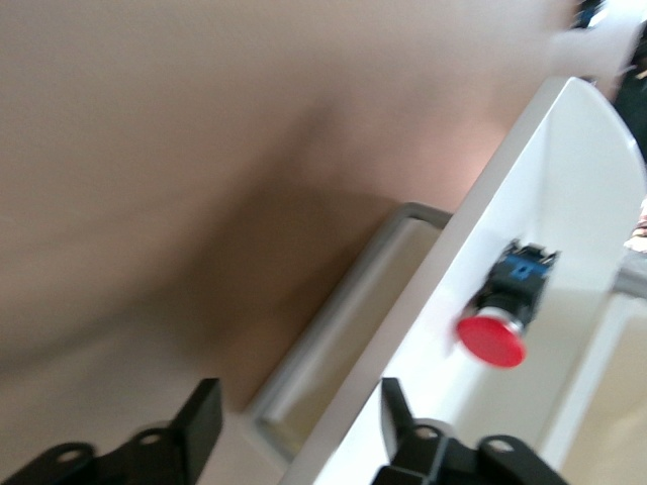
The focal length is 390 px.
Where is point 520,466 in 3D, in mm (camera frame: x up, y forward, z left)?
(-54, 95, -47)

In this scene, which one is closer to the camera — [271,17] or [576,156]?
[271,17]

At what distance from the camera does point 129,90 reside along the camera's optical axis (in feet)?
0.619

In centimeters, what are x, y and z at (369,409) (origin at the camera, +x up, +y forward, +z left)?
(-6.3, 15.1, -1.7)

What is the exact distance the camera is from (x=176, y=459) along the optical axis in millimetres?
102

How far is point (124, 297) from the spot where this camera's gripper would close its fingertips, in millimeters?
130

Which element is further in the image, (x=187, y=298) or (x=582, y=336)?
(x=582, y=336)

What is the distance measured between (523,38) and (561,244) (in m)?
0.353

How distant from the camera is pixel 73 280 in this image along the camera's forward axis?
7.96 inches

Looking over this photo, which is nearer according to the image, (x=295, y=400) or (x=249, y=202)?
(x=249, y=202)

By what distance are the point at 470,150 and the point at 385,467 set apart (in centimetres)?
51.3

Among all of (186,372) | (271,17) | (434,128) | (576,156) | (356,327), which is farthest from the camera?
(434,128)

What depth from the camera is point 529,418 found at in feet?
0.997

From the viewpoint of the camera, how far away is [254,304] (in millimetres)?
317

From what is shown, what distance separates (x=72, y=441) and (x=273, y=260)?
6.85 inches

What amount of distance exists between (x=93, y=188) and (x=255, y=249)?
0.123 m

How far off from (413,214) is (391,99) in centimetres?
12.4

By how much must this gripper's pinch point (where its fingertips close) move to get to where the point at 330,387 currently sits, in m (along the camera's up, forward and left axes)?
(-0.080, 0.231, -0.014)

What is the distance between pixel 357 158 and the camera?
1.137 ft

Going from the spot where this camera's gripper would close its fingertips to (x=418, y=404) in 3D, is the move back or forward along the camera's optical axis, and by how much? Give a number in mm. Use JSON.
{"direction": "forward", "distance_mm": 97}

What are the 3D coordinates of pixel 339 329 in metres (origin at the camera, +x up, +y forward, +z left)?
(-0.081, 0.382, -0.012)

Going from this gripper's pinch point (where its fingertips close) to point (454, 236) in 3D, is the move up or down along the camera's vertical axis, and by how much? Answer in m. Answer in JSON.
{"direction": "up", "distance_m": 0.067}

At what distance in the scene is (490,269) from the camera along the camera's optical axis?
259 millimetres

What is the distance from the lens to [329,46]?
27.3cm

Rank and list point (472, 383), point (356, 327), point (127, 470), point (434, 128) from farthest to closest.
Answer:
point (434, 128) > point (356, 327) > point (472, 383) > point (127, 470)

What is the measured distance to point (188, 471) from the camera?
0.394 feet

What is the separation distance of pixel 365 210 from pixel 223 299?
0.168 m
